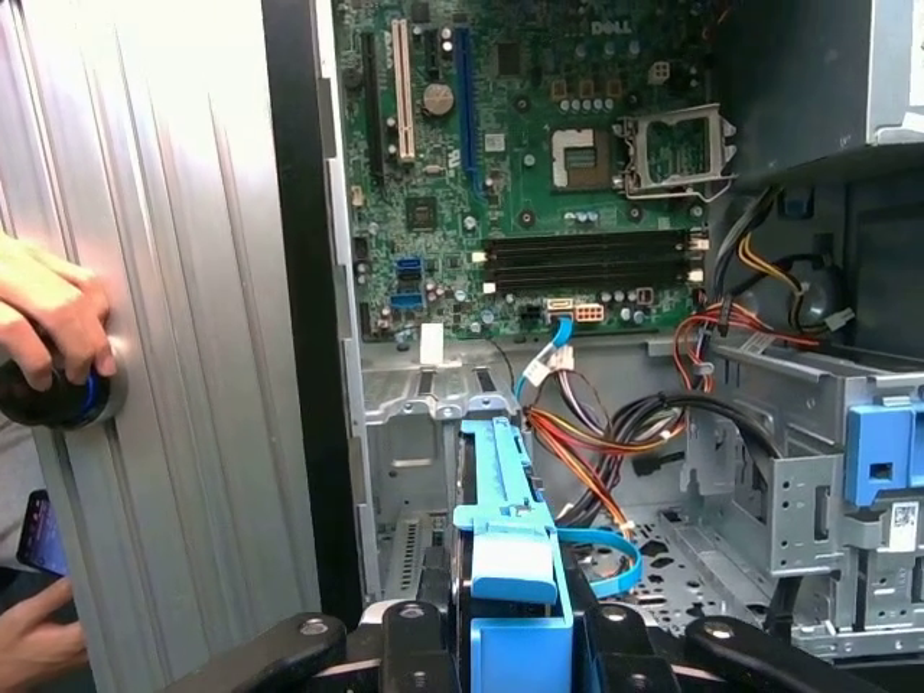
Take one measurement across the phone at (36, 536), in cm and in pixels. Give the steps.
Actual size ≈ 7.7 cm
Edge pixels: (29, 496), (43, 570)
Size in the image = √((43 − 29)² + (570 − 496)²) = 75 px
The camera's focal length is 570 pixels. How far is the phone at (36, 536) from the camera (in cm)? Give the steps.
Distance from the camera = focal length × actual size / size in the image = 570 × 7.7 / 75 = 58.5 cm
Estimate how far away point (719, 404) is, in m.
0.35
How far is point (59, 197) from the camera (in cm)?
39.8
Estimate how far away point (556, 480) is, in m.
0.43
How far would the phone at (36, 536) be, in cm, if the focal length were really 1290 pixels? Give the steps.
Distance from the camera = focal length × actual size / size in the image = 1290 × 7.7 / 75 = 132.4 cm
